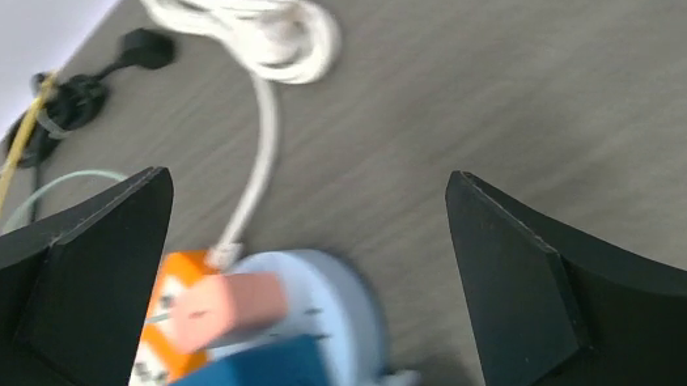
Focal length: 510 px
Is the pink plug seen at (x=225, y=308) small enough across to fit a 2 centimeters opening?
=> No
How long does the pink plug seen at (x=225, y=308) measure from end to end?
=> 5.8 centimeters
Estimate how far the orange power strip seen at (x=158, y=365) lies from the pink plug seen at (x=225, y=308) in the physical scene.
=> 11.8 centimeters
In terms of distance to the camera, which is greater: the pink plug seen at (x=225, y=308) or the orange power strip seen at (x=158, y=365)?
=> The orange power strip
